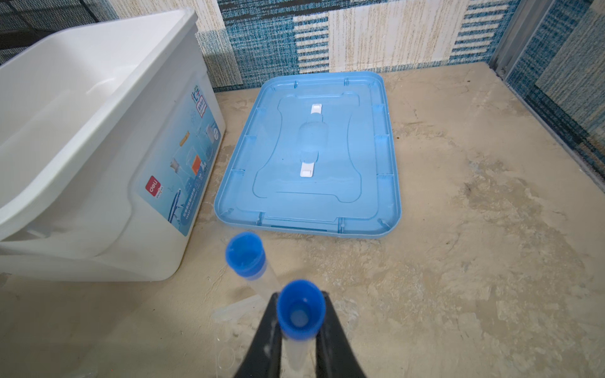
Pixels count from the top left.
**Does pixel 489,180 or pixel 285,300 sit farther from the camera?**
Pixel 489,180.

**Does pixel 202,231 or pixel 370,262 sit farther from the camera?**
Pixel 202,231.

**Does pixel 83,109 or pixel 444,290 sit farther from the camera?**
Pixel 83,109.

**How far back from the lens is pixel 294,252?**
About 0.260 meters.

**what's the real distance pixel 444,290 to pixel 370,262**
About 0.073 meters.

